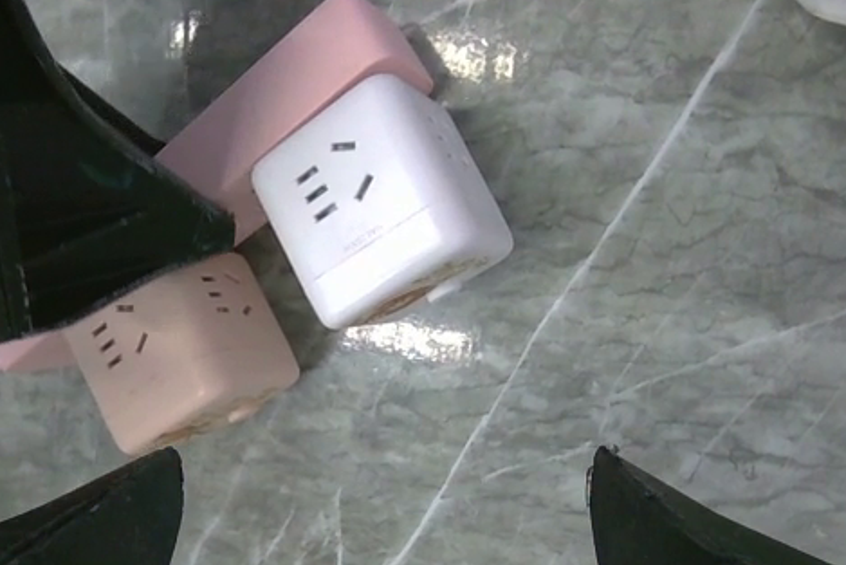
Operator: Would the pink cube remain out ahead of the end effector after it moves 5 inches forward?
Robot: no
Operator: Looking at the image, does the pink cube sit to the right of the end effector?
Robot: no
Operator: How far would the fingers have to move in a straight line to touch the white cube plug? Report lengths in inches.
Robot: 3.5
